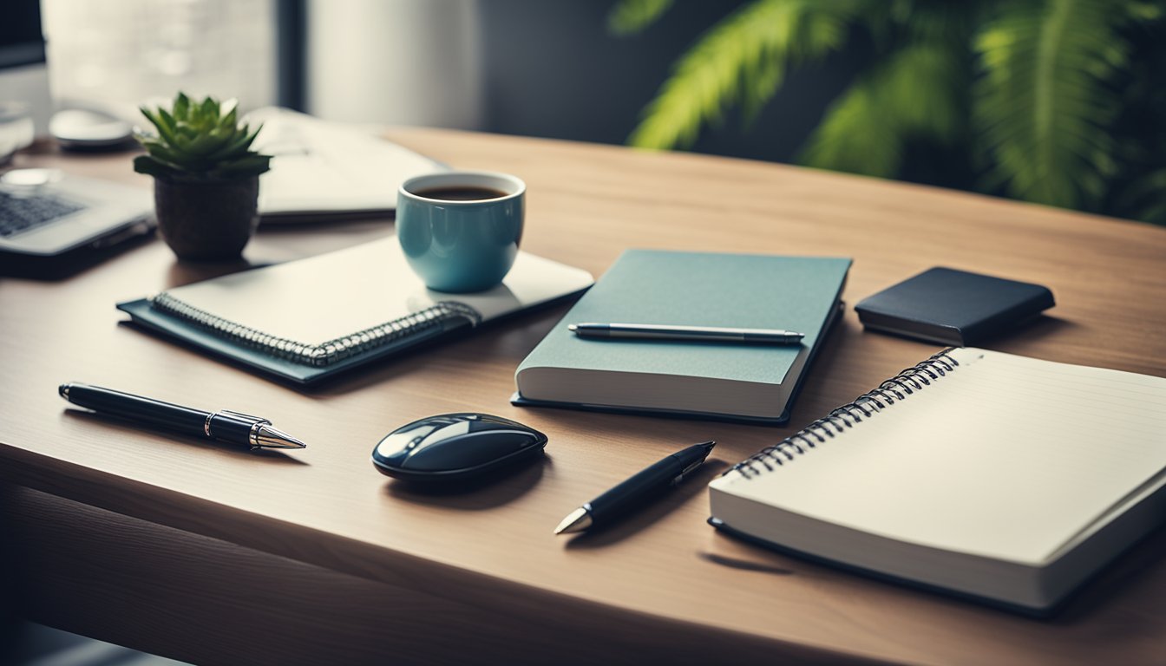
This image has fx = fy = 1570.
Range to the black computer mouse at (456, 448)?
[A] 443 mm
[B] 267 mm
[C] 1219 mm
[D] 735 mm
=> D
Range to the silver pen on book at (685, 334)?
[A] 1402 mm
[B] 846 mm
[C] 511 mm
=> B
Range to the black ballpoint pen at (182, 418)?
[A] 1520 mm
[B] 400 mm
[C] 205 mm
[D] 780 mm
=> D
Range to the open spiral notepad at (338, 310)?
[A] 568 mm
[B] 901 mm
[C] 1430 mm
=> B
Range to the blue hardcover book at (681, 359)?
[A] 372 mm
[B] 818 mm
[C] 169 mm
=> B
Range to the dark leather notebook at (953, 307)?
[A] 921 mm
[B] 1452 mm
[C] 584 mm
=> A
